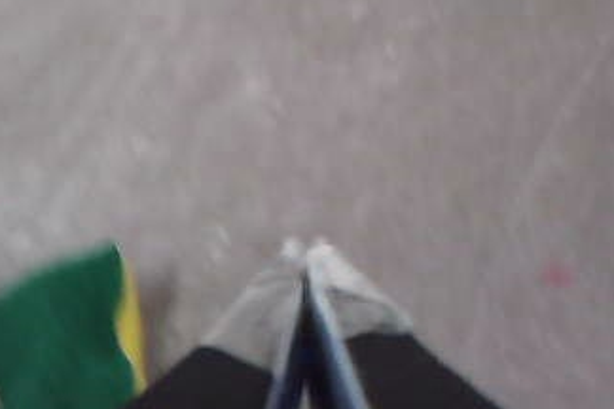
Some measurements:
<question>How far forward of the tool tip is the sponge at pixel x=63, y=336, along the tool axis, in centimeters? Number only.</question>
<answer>16.4</answer>
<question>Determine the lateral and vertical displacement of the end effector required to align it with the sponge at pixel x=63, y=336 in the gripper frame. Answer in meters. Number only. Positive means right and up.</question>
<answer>-0.094, -0.133</answer>
